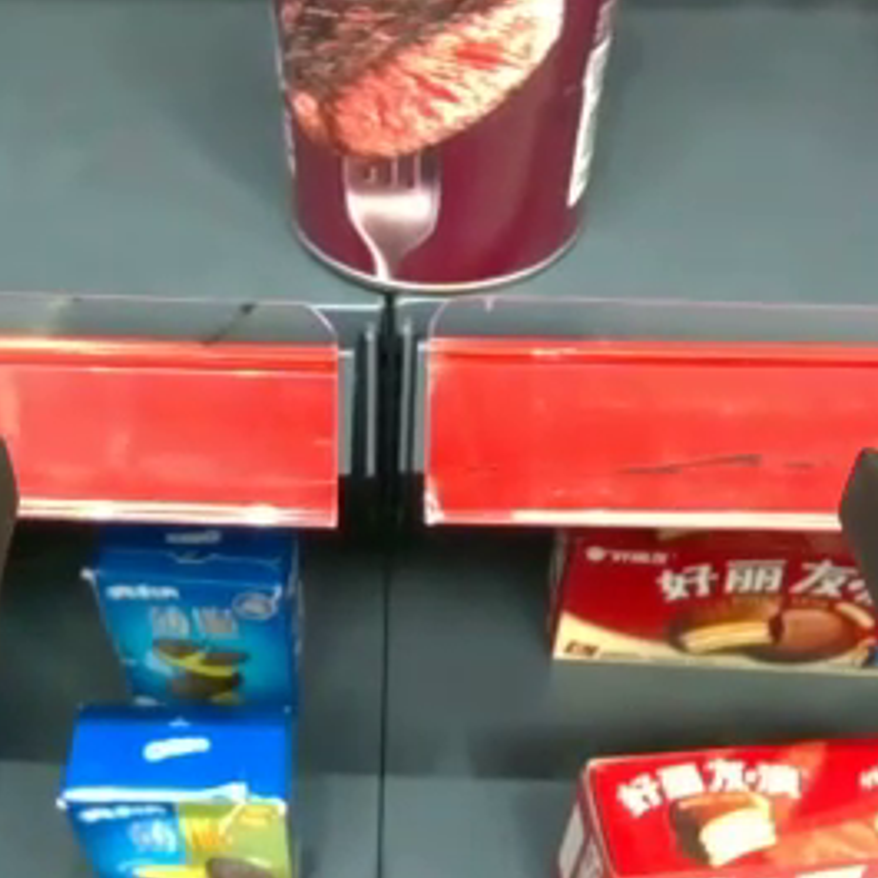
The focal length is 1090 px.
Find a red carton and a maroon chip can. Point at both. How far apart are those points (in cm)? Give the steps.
Red carton: at (757, 849), depth ~ 45.4 cm
Maroon chip can: at (442, 11), depth ~ 18.7 cm
Offset across the image ~ 27.7 cm
Depth offset = 45.4 - 18.7 = 26.7 cm
Distance = sqrt(offset across the image**2 + depth offset**2) = sqrt(27.7**2 + 26.7**2) = 38.5 cm
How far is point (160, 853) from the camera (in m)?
0.492
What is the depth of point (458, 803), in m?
0.584
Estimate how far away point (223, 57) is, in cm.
29.5
